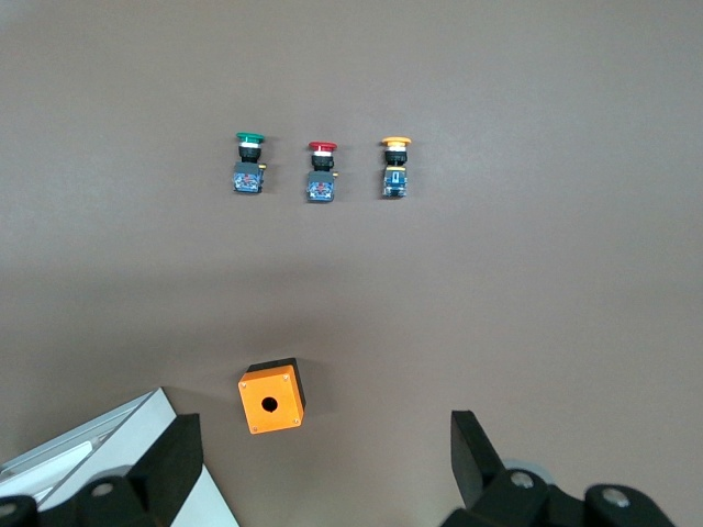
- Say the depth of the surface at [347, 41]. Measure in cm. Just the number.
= 56.4
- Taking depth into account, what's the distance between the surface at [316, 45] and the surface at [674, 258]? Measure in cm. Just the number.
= 58.7
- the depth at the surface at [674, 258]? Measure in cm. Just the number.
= 60.5
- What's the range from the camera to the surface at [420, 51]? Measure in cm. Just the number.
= 56.5
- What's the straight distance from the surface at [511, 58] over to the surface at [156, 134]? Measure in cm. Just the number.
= 49.5
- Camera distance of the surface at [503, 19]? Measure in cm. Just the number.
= 55.8
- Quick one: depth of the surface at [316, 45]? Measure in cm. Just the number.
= 56.6
